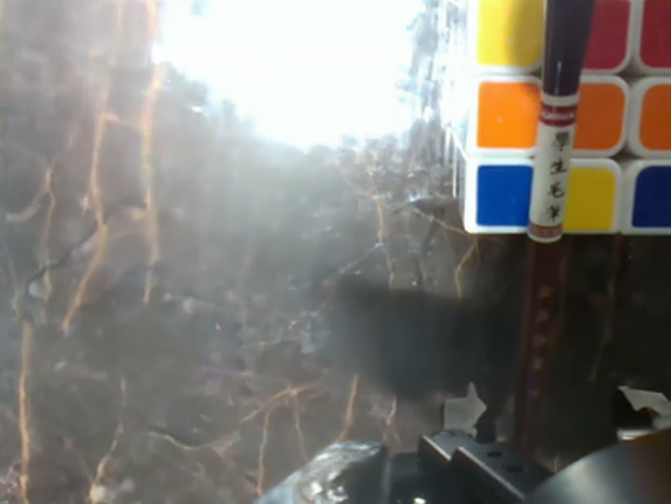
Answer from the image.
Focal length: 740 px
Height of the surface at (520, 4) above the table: 57 mm
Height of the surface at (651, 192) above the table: 55 mm
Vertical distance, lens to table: 223 mm
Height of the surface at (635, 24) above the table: 54 mm
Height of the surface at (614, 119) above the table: 55 mm
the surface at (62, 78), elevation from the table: 0 mm
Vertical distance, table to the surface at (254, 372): 0 mm
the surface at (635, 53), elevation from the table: 54 mm
